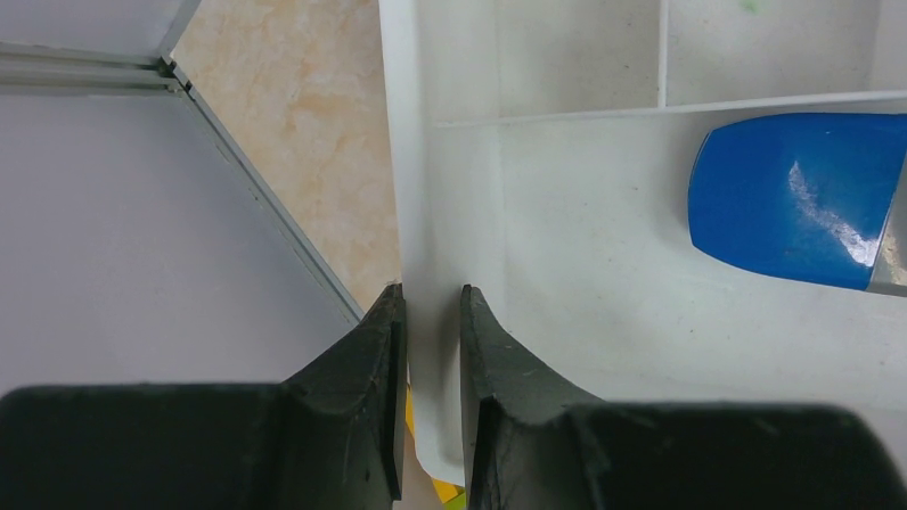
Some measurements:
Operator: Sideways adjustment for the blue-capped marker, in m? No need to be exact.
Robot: 0.09 m to the right
